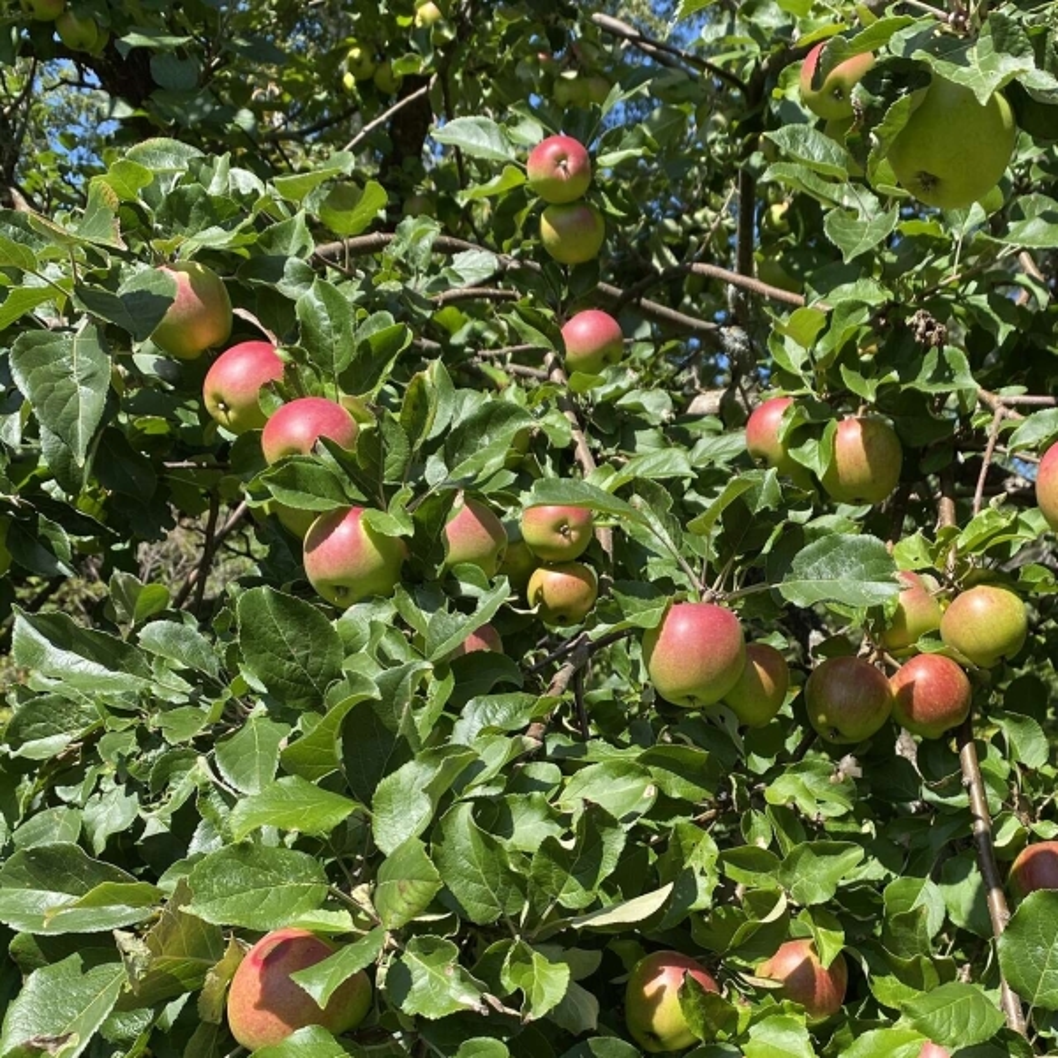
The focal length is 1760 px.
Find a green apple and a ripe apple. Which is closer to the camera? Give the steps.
Green apple: pixel (953, 145), depth ≈ 96.2 cm
Ripe apple: pixel (284, 997), depth ≈ 84.7 cm
Compare the depths: 84.7 < 96.2
Answer: ripe apple
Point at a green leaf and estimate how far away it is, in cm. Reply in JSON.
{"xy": [291, 808], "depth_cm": 84.0}
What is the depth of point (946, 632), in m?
1.172
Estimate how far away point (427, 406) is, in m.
1.030
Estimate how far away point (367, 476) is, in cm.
101.5
